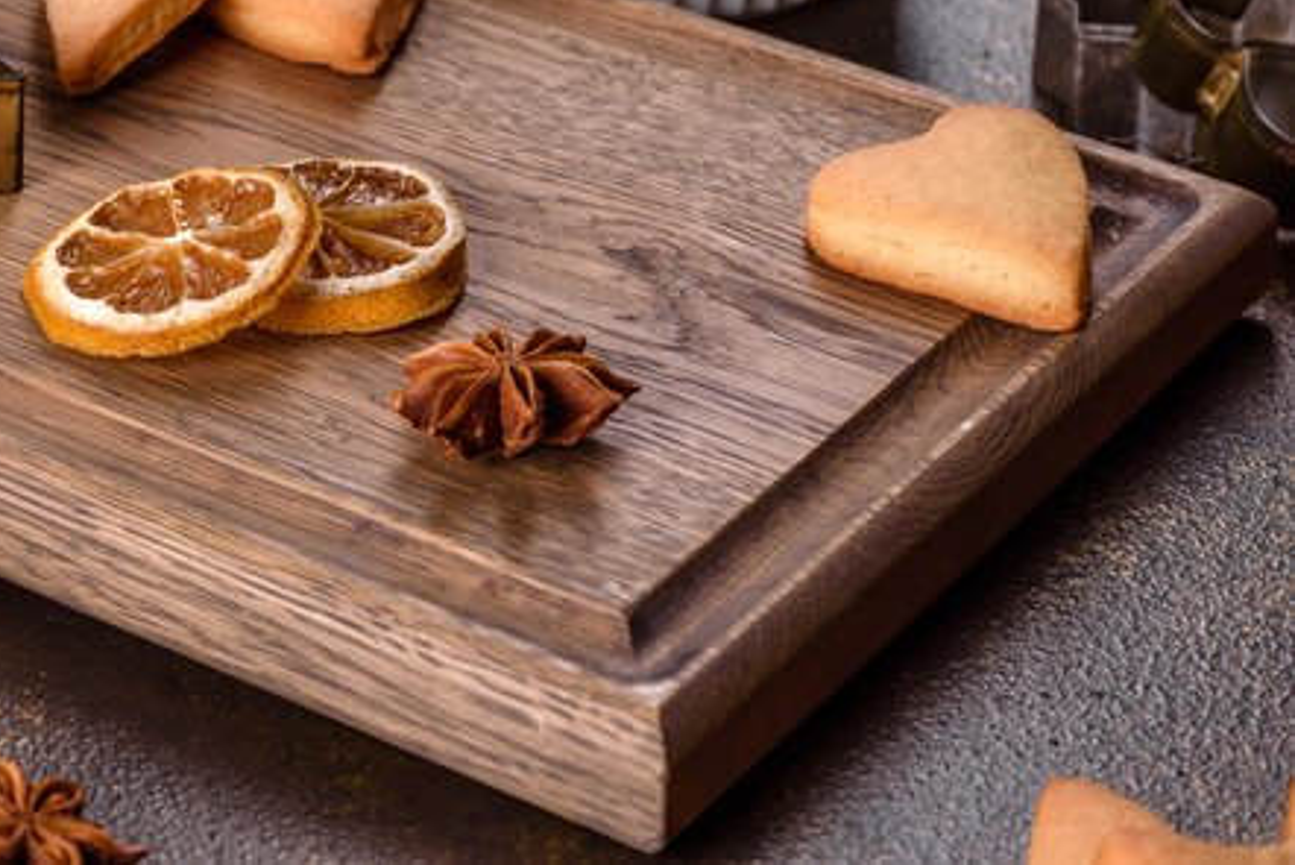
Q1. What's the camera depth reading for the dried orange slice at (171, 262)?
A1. 0.698 m

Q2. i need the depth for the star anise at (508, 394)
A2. 0.667 m

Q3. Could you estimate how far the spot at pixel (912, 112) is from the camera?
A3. 0.755 m

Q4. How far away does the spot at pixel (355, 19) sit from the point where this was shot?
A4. 0.766 m

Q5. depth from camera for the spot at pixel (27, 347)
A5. 0.695 m

